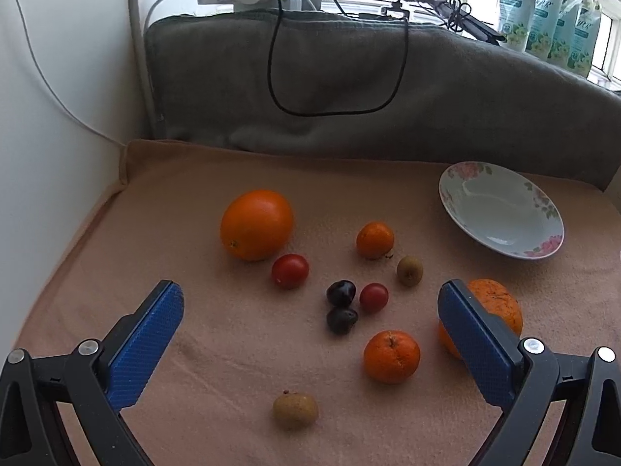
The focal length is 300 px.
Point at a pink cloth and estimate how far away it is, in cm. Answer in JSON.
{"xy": [381, 445], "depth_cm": 14.9}
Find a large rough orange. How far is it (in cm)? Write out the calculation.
Pixel: (256, 228)
Edges: (220, 225), (292, 225)
Apparent size = 292 - 220 = 72 px
True size ≈ 6.7 cm
Distance = focal length · true size / apparent size = 300 · 6.7 / 72 = 27.9 cm
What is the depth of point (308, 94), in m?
0.352
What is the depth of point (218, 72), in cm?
35.6
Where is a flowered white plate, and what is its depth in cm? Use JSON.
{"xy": [493, 203], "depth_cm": 35.1}
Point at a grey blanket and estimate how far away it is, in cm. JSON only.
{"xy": [469, 99], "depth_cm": 32.8}
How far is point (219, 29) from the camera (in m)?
0.326
